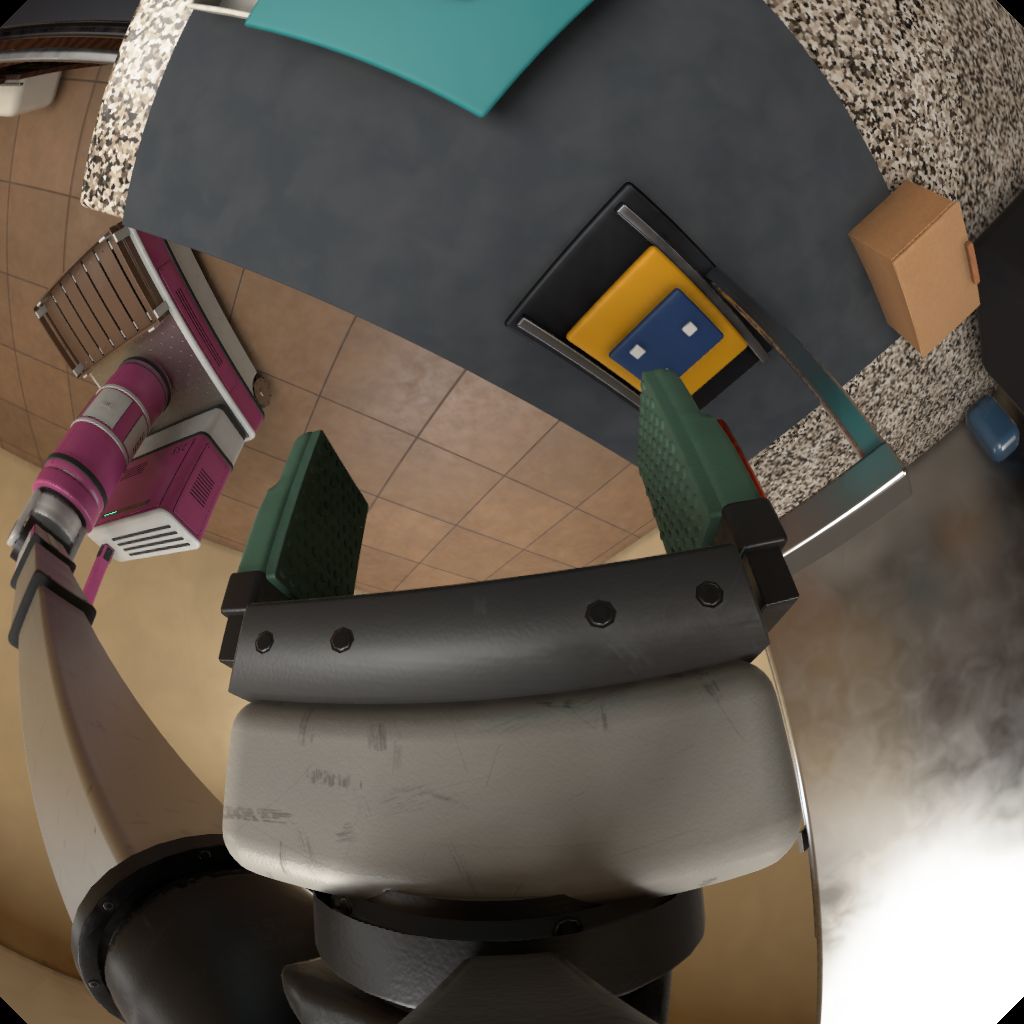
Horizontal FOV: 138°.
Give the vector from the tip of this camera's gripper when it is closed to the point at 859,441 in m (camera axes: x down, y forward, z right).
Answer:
(-0.012, 0.021, 0.171)

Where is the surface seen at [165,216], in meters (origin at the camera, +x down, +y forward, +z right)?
(-0.229, 0.193, -0.269)

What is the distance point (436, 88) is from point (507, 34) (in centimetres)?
5.1

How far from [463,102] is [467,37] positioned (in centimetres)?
4.2

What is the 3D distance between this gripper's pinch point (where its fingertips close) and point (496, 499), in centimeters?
182.5

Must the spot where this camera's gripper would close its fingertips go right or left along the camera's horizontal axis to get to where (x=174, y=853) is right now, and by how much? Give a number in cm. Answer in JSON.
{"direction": "left", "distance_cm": 7.4}

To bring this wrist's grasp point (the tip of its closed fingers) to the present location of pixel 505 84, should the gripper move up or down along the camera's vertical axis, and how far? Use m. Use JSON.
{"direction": "up", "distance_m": 0.210}

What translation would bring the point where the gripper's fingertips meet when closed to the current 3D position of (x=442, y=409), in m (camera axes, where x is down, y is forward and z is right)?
(-0.358, 1.400, -0.250)

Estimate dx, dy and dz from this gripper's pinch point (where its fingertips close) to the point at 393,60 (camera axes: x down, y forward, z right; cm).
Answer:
(-22.0, -0.2, -5.6)

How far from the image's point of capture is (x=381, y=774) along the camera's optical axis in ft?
0.167

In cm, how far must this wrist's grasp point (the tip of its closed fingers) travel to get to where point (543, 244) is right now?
22.1

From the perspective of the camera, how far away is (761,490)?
0.652 feet

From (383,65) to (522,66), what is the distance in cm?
7.5

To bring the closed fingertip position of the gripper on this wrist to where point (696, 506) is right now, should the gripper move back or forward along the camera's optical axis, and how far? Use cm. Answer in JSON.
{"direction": "back", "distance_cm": 4.5}

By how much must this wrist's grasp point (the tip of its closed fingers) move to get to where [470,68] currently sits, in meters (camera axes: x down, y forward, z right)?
(-0.216, 0.008, -0.014)

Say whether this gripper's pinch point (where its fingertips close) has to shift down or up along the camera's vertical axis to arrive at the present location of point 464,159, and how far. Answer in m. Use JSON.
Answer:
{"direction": "up", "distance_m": 0.210}

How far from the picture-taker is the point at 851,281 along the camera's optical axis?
0.867 feet

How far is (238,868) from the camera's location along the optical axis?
0.069m

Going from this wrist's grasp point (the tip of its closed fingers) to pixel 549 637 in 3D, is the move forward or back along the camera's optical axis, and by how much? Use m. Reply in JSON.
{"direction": "back", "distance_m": 0.068}

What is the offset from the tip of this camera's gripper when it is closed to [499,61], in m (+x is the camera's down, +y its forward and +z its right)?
(-0.219, 0.005, 0.001)
